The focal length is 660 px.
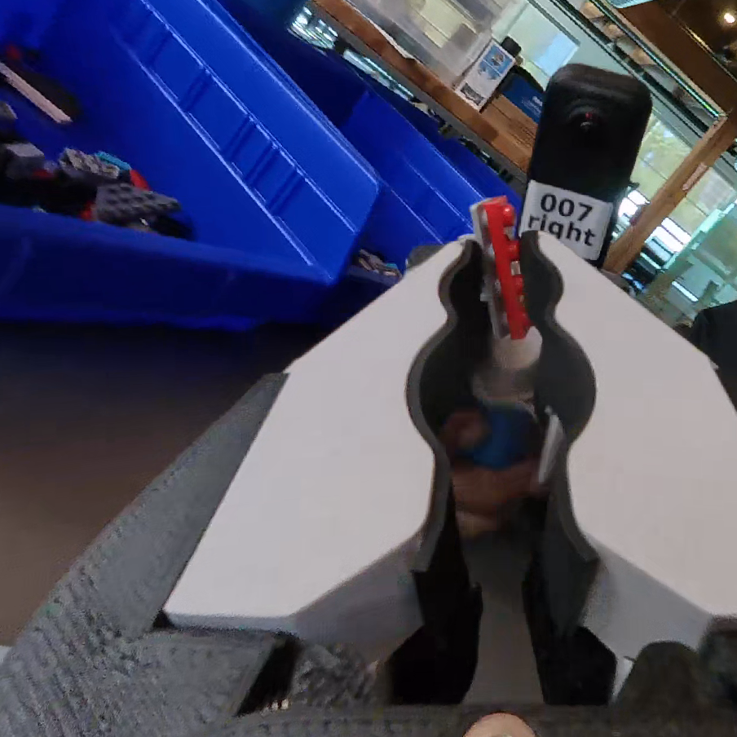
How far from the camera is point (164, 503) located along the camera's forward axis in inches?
3.30

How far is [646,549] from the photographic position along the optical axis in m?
0.067

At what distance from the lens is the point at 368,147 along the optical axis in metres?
0.602

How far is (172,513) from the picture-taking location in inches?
3.23

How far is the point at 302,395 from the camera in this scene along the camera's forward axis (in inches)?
3.73

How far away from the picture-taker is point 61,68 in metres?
0.444

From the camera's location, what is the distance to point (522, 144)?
1.569 m

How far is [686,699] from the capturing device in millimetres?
55

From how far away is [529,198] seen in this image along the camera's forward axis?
0.286m
